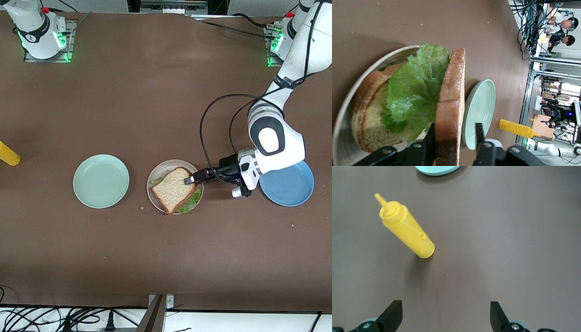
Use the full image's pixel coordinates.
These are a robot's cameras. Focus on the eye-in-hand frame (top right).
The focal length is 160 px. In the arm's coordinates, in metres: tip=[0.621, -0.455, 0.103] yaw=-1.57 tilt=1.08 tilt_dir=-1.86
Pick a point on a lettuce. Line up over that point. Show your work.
Lettuce: pixel (416, 90)
Going straight down, the gripper lands at: (386, 104)
Error right in the picture ≈ -0.009 m (measured in the arm's xy plane; from this camera angle, the point appears right of the landing spot)
Error up in the picture ≈ 0.043 m
Picture right, in the arm's axes = (cos(yaw), sin(yaw)) = (cos(-1.57), sin(-1.57)) = (0.001, -1.000)
Picture up, in the arm's axes = (-sin(yaw), cos(yaw)) = (1.000, 0.001)
Move = error right × picture right + error up × picture up = -0.009 × (0.001, -1.000) + 0.043 × (1.000, 0.001) = (0.043, 0.009) m
Target = tip + move = (0.621, -0.455) + (0.043, 0.009) = (0.664, -0.446) m
Distance to move = √(0.043² + 0.009²) = 0.044 m
Lined up before the move (within 0.02 m)? 0.044 ≥ 0.02, so no
